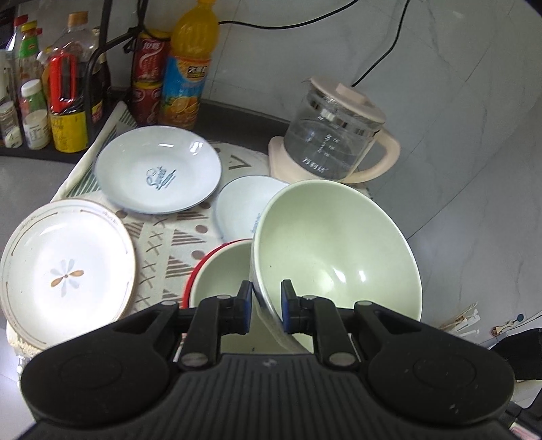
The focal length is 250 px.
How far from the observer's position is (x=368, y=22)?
0.340m

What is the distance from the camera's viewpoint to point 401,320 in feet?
0.259

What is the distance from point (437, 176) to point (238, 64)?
713 millimetres

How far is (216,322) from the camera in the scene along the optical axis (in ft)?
0.270

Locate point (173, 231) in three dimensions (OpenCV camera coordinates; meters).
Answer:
(-0.127, 0.007, 0.322)

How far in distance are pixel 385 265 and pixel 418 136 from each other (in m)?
0.558

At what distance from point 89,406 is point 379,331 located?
0.085 metres

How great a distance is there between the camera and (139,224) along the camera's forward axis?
0.307m

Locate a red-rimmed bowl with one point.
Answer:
[216,270]

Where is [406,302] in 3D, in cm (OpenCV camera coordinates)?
(11.4, 6.2, 17.8)

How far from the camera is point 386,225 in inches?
8.09

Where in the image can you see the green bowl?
(338, 250)

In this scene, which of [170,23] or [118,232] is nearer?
[118,232]

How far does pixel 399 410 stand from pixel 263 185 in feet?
1.256

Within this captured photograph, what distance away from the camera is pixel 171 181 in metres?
0.368

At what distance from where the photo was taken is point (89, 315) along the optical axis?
0.213 m

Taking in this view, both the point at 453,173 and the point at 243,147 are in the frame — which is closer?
the point at 243,147

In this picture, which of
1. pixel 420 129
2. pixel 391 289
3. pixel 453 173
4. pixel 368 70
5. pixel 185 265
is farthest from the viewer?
pixel 453 173

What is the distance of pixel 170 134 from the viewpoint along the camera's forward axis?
0.393 meters
